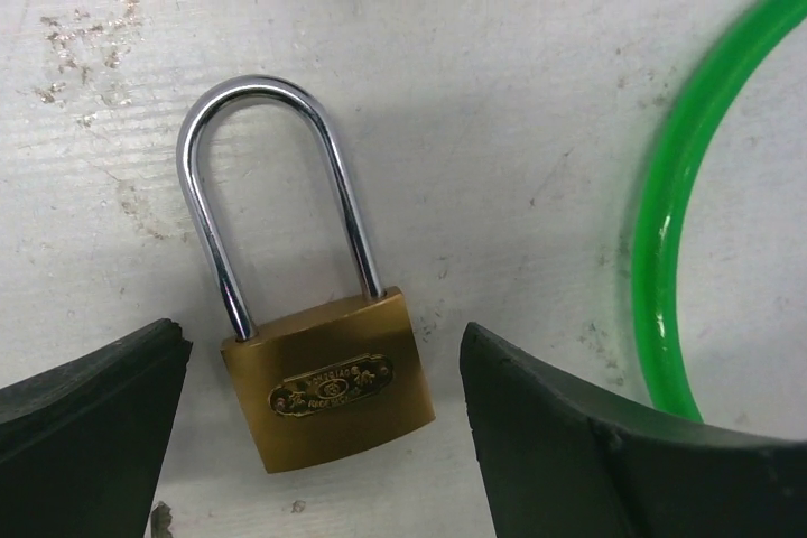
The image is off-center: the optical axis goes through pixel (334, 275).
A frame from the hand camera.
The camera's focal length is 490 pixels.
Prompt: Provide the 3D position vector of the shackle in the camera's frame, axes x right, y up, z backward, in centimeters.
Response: [-2.5, 5.3, -13.6]

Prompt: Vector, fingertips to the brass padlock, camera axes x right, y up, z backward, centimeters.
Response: [0.2, -1.2, 0.2]

